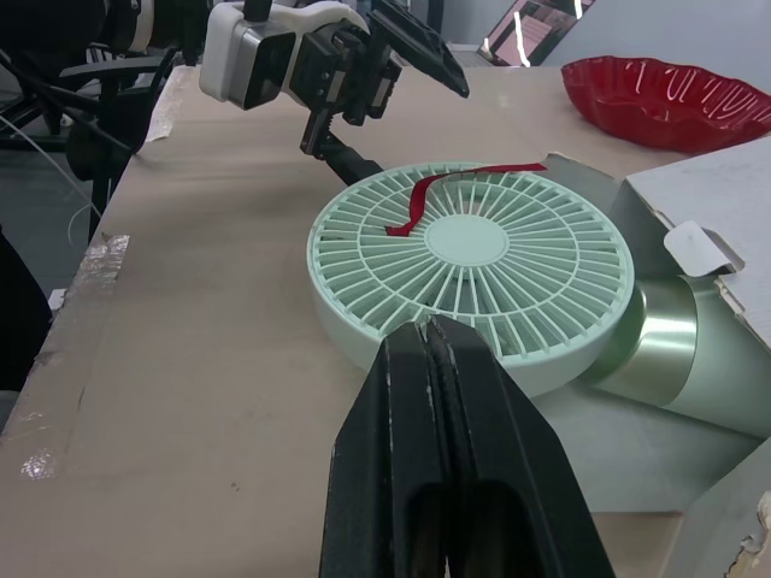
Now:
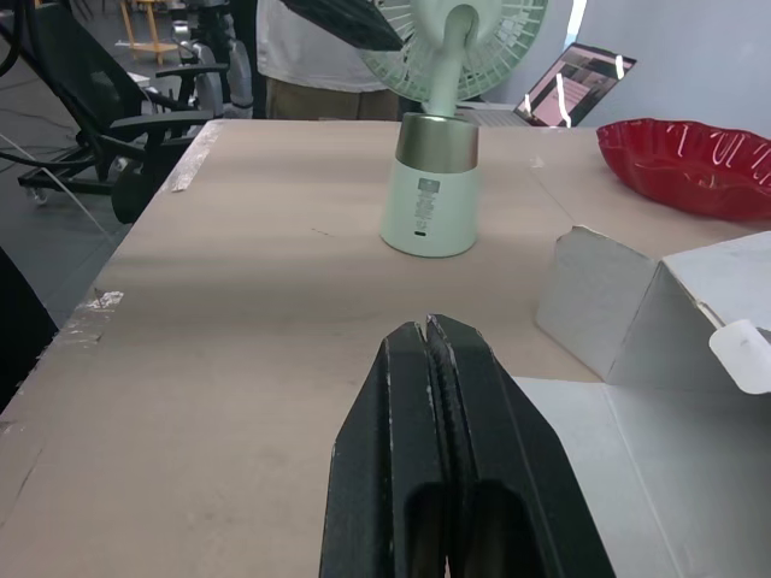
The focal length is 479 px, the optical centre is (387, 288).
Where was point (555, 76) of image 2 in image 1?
[514, 17]
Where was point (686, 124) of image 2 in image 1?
[643, 61]
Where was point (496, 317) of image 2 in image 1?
hidden
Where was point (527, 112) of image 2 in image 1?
[488, 53]
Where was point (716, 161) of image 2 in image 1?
[670, 97]
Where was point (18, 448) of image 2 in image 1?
[67, 371]
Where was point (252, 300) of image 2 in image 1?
[254, 237]
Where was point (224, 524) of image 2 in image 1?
[267, 418]
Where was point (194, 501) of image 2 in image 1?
[237, 403]
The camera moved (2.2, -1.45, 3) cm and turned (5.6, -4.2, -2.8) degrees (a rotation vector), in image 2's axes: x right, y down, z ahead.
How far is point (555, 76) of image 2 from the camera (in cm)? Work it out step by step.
Match in image 1: (514, 17)
Lens distortion: small
Without the rotation = (514, 17) rotated by (-5.6, 4.2, 2.8) degrees = (557, 78)
Shift in x = 557 − 555 = 2 px, too small to triangulate
Depth by eye ≈ 114.9 cm
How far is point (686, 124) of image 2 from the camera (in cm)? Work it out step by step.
Match in image 1: (643, 61)
Lens distortion: small
Without the rotation = (643, 61) rotated by (-5.6, 4.2, 2.8) degrees = (688, 121)
Shift in y = 121 − 124 = -3 px, too small to triangulate
Depth by eye ≈ 56.8 cm
